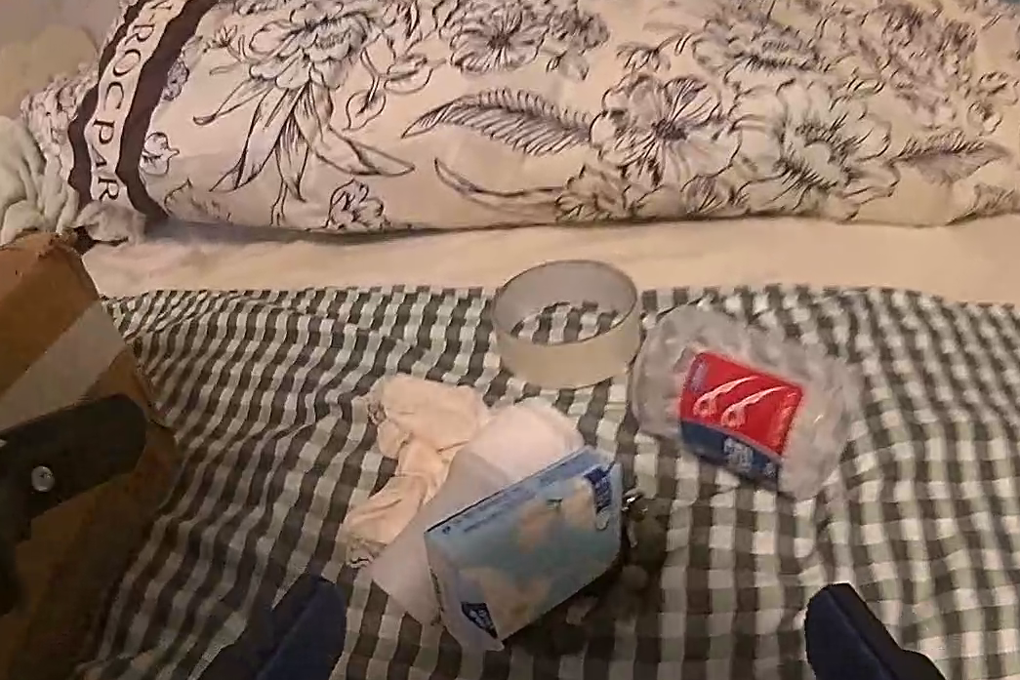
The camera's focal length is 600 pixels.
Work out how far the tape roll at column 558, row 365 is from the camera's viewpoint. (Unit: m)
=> The tape roll at column 558, row 365 sits about 0.310m away.
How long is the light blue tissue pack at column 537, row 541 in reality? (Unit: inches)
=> Best guess, 2.9in.
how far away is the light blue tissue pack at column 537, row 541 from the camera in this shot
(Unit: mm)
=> 198mm from the camera.
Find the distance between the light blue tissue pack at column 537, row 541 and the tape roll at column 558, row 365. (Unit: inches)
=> roughly 5.2in
